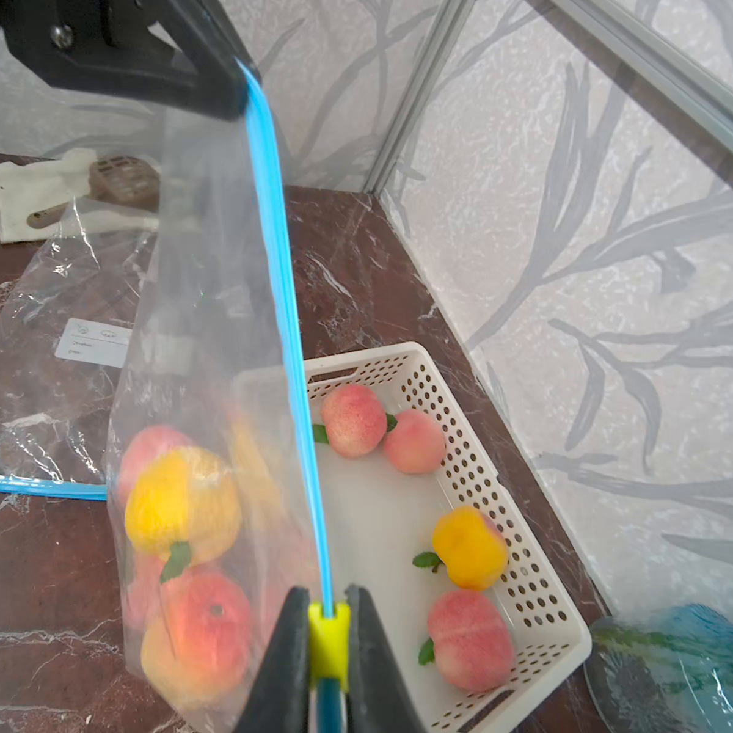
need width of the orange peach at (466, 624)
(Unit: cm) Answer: 7.0 cm.
